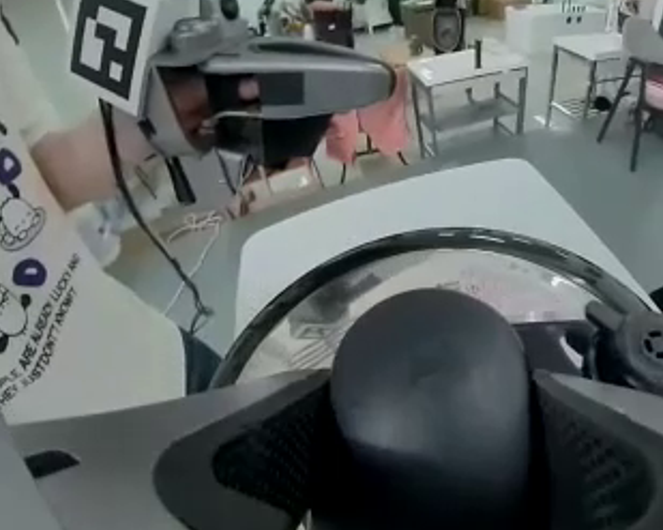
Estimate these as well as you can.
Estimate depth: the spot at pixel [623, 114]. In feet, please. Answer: 5.7 feet
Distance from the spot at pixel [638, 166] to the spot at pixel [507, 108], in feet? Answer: 3.4 feet
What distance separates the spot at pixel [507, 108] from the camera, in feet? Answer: 6.4 feet
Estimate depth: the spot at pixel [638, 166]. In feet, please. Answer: 4.6 feet
